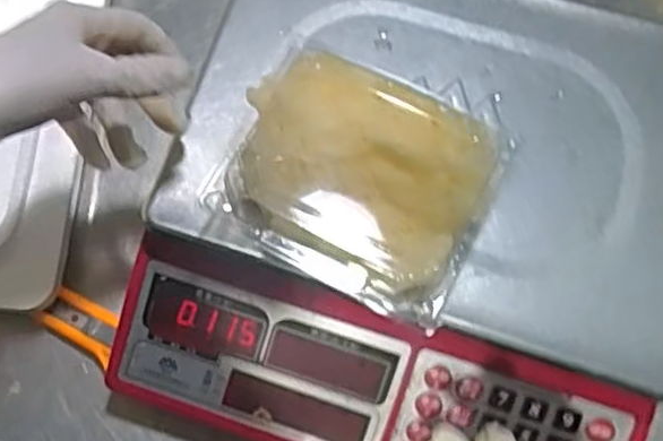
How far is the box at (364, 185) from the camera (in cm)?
39.7
